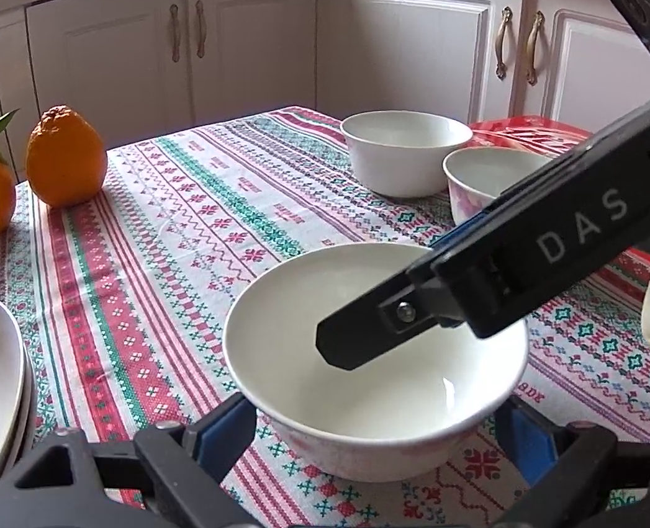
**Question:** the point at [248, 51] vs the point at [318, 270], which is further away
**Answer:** the point at [248, 51]

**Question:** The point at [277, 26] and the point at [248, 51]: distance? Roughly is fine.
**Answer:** 105 mm

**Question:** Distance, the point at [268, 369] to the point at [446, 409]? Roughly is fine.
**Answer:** 69 mm

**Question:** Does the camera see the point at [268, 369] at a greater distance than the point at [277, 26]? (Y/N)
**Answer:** N

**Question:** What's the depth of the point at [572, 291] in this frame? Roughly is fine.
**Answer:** 269 mm

